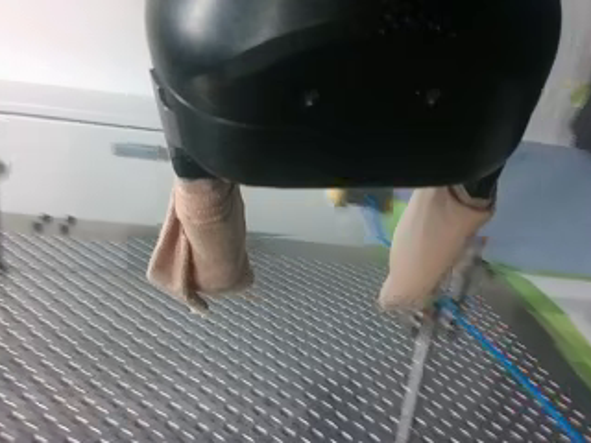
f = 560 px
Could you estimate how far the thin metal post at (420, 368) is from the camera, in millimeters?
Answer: about 337 mm
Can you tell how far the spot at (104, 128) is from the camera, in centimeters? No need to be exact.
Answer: about 106 cm
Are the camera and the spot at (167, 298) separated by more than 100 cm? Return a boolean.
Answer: false
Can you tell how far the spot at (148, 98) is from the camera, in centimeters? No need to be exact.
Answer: about 115 cm
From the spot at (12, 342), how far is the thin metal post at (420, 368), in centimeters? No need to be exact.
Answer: about 32 cm
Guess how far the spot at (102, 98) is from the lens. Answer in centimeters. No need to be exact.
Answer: about 112 cm
